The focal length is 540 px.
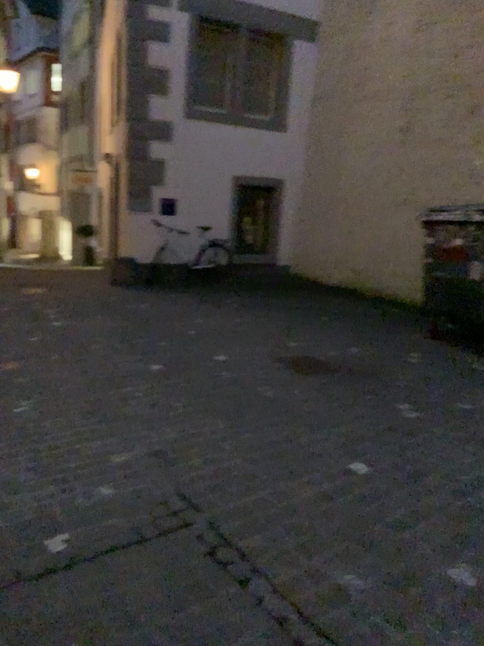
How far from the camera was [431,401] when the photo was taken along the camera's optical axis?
367 cm

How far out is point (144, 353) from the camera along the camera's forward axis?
4.77m

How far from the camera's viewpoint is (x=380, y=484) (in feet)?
8.66

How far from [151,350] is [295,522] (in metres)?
2.78

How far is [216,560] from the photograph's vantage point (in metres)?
2.09

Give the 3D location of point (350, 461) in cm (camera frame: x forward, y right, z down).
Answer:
(286, 58, 77)

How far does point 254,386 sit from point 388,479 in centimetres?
147

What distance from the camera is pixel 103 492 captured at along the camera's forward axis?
99.1 inches

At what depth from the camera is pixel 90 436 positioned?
10.1ft

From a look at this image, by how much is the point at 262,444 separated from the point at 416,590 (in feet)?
4.13

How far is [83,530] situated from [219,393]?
1721mm

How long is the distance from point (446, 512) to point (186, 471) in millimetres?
1245

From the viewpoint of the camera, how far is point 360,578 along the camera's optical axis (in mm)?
2012

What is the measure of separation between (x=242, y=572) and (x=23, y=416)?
6.16 feet

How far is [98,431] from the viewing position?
3162mm

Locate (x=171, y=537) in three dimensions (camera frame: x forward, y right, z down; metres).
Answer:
(2.21, -0.29, 0.91)

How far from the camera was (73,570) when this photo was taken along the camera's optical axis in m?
1.96

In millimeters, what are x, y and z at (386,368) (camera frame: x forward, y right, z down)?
(4398, 1179, 428)
